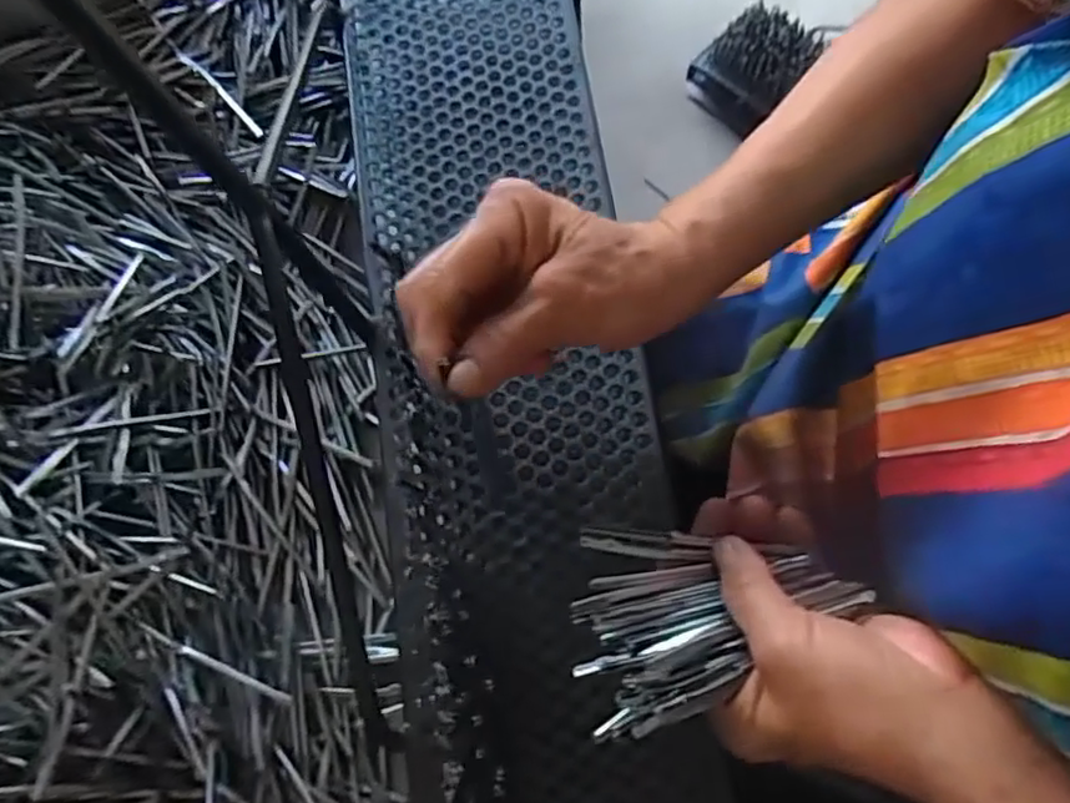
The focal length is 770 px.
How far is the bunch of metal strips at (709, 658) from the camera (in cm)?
31.0
